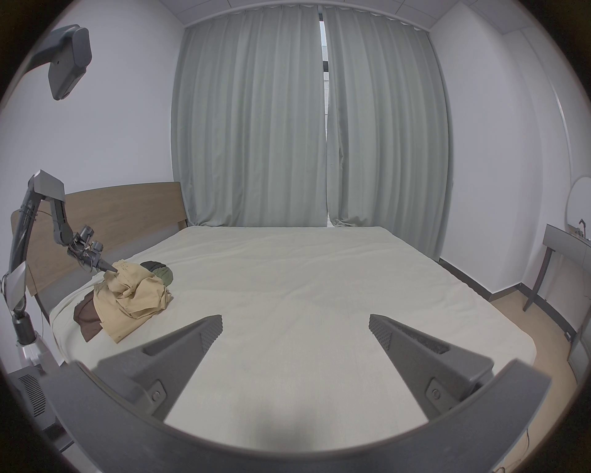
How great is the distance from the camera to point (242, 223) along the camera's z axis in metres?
1.506

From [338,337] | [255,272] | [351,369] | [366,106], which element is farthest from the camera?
[366,106]

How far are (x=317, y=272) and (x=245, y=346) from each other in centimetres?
42.7

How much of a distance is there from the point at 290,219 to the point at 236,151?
80.2cm

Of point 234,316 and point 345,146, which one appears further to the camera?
point 345,146

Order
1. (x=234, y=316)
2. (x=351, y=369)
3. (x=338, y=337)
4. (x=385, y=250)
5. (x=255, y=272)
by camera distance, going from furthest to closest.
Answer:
(x=385, y=250) > (x=255, y=272) > (x=234, y=316) > (x=338, y=337) > (x=351, y=369)

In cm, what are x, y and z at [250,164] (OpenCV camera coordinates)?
(-39.5, -63.9, 130.9)

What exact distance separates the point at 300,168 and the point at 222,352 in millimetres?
1349

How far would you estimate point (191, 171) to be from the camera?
4.392ft

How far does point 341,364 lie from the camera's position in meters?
0.292

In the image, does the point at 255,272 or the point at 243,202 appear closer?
the point at 255,272

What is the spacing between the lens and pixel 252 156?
4.222 feet

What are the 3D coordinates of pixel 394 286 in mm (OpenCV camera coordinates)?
(396, 198, 557)

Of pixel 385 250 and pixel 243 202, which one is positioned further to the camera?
pixel 243 202

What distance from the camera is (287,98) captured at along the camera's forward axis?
112.3 cm

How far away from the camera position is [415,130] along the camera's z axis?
3.590 ft

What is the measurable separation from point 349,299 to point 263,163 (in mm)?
1279

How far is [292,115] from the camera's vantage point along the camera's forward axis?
1165mm

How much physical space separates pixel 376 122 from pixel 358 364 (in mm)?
1643

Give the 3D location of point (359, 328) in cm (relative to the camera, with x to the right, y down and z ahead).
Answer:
(17.7, 25.3, 38.7)

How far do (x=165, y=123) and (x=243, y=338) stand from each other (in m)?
1.924

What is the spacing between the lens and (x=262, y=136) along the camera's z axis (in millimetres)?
1245

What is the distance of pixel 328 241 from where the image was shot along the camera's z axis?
3.531ft
